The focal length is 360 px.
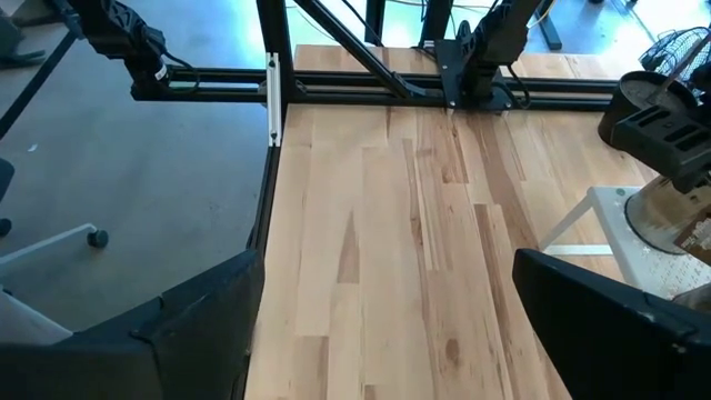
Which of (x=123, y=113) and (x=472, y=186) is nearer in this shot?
(x=472, y=186)

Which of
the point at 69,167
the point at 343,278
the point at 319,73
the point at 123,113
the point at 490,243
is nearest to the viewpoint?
the point at 343,278

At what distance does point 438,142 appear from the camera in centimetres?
65.2

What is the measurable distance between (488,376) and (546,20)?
2.78 m

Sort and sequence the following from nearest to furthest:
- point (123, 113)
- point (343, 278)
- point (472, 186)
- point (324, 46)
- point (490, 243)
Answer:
1. point (343, 278)
2. point (490, 243)
3. point (472, 186)
4. point (324, 46)
5. point (123, 113)

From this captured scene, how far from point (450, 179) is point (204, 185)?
1322mm

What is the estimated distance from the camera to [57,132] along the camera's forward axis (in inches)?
69.34

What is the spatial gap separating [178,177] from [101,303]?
59.6cm

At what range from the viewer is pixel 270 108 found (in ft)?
2.03

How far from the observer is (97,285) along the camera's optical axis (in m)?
1.34

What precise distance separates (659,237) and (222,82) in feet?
2.40

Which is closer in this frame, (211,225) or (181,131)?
(211,225)

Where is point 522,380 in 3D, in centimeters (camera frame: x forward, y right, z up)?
(43.8, 19.6, -22.0)

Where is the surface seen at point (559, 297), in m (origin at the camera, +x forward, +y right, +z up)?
(0.086, 0.047, -0.023)

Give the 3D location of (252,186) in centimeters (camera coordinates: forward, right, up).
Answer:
(161.8, -49.5, 6.7)

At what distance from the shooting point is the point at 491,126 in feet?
2.24

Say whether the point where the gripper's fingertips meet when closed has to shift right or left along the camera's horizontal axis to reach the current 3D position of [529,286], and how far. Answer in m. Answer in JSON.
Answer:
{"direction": "right", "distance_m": 0.036}

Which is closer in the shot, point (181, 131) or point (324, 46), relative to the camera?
point (324, 46)

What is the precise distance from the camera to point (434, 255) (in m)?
0.53

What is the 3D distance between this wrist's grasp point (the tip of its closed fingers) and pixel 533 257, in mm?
38

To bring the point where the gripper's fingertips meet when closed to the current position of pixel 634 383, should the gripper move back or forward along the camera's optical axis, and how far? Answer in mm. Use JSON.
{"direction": "back", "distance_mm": 42}

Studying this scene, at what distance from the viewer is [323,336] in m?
0.46

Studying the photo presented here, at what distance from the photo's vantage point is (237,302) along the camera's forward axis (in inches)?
3.42

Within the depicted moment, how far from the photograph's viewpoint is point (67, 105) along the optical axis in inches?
73.84

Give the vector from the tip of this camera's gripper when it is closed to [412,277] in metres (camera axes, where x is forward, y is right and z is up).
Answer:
(0.397, 0.060, -0.089)

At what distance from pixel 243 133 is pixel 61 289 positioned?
0.97 m

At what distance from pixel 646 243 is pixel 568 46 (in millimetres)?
2467
